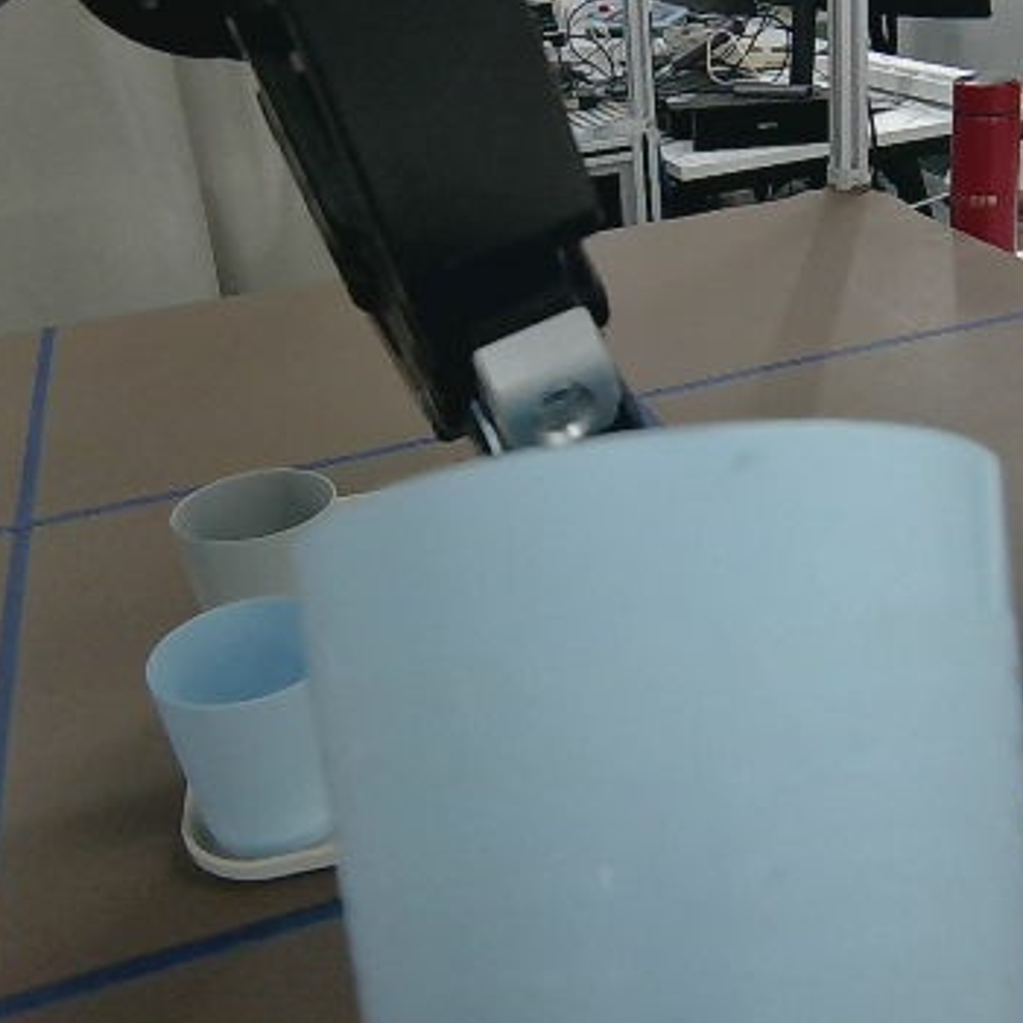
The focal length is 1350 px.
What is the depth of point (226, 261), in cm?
182.0
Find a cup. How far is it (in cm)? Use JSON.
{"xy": [223, 676], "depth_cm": 55.6}
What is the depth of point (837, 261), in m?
1.197
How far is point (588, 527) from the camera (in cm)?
14.2
